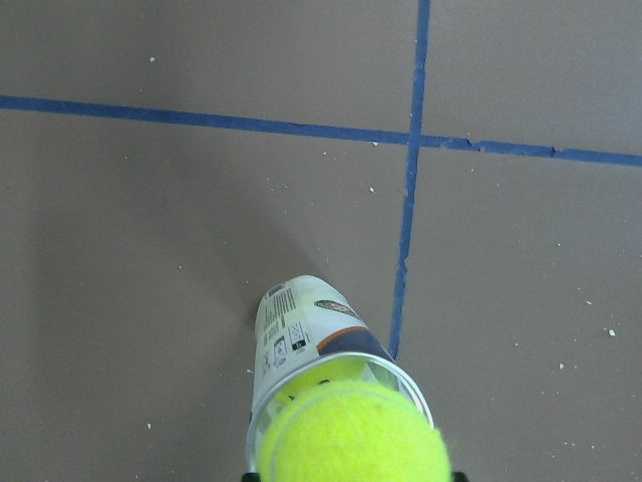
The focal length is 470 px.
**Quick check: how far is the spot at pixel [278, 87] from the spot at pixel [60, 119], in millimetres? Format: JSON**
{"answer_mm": 169}

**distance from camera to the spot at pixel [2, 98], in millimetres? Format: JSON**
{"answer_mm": 349}

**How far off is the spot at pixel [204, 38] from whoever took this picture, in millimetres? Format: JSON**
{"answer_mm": 362}

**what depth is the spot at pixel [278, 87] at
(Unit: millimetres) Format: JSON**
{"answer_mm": 372}

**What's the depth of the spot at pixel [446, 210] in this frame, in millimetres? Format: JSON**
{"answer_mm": 400}

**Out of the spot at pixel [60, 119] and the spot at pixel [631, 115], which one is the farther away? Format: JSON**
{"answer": "spot at pixel [631, 115]"}

